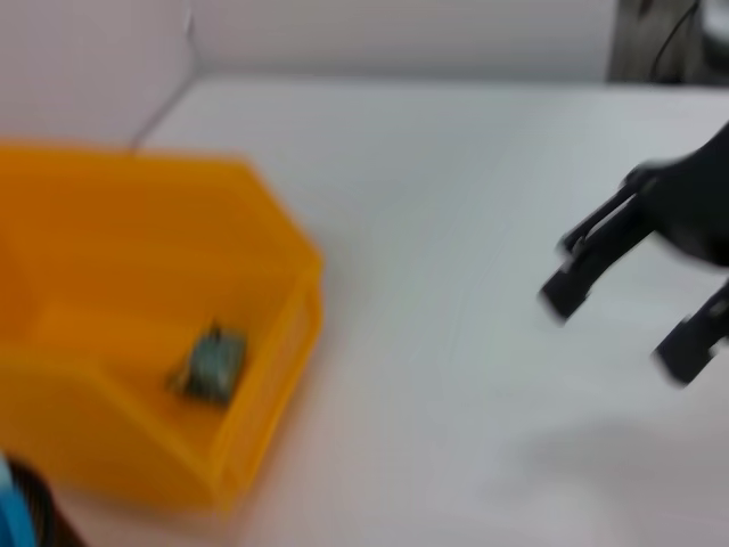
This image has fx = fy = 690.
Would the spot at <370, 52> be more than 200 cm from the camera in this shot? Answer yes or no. No
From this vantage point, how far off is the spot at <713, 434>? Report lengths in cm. 34.2 cm
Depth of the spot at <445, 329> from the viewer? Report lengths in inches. 16.4 in
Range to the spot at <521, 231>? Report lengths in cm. 47.0 cm
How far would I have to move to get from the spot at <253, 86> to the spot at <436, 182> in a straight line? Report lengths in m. 0.260 m
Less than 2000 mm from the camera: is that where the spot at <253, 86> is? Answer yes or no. Yes
